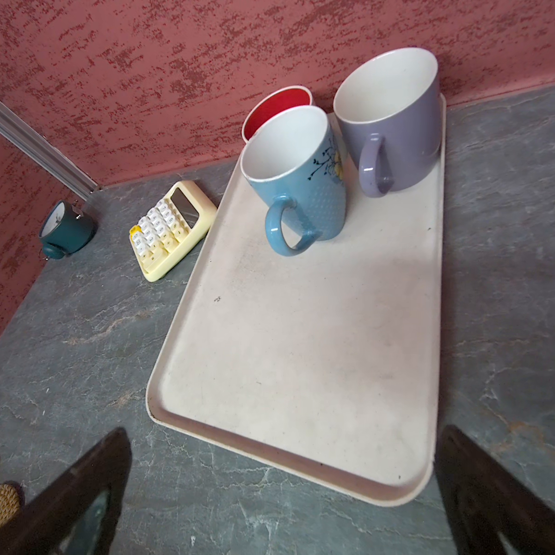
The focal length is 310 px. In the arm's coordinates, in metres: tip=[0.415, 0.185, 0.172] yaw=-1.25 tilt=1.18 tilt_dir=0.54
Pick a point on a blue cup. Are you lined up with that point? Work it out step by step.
Blue cup: at (296, 183)
Spot straight below the gripper: (383, 487)
Error right in the image ~ -0.008 m
Error up in the image ~ 0.185 m
Image right, in the arm's axes = (cos(yaw), sin(yaw)) = (cos(-1.25), sin(-1.25)) = (0.315, -0.949)
Image up, in the arm's axes = (-sin(yaw), cos(yaw)) = (0.949, 0.315)
Move = error right * image right + error up * image up = -0.008 * (0.315, -0.949) + 0.185 * (0.949, 0.315) = (0.173, 0.066) m
New position = tip + move = (0.415, 0.185) + (0.173, 0.066) = (0.588, 0.251) m
Length of the move = sqrt(0.173**2 + 0.066**2) = 0.185 m
Lined up (within 0.02 m)? 0.185 >= 0.02, so no
